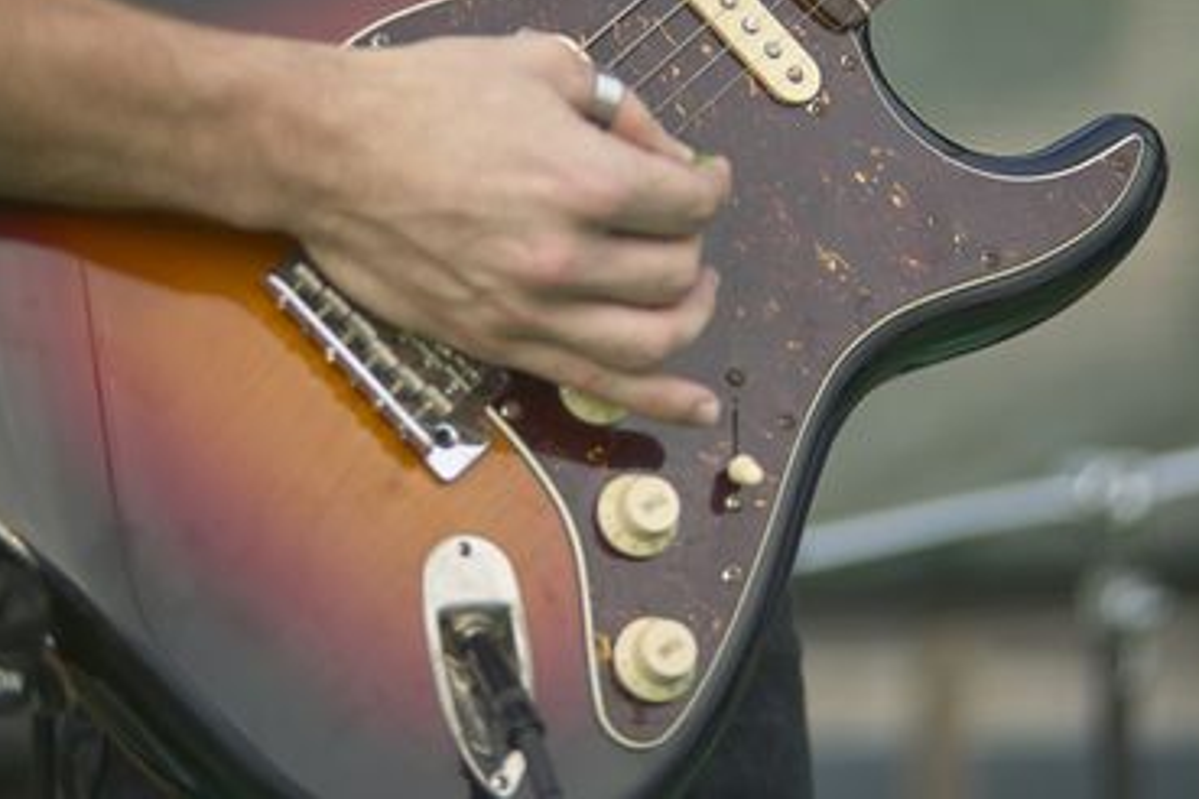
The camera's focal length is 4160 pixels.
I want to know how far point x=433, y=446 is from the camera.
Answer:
About 122.0 centimetres from the camera.
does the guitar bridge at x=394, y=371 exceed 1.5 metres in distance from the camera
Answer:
Nope
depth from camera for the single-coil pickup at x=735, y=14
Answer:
Approximately 129.6 centimetres.
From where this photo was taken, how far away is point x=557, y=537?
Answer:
I'd say 122.7 centimetres.
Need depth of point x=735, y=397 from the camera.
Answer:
About 126.2 centimetres.
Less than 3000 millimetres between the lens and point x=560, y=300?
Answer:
Yep
